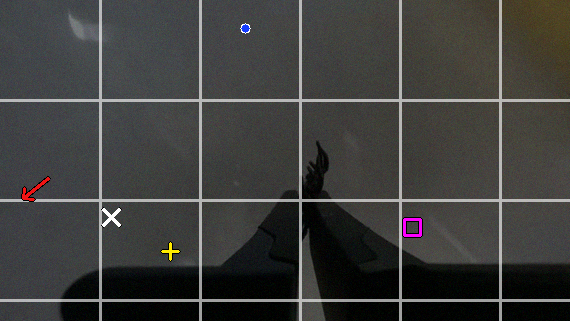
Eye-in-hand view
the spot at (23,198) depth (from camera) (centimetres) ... 13.0
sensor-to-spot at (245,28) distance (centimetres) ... 12.2
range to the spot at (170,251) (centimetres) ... 13.1
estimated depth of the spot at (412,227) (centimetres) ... 12.9
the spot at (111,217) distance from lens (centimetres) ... 13.0
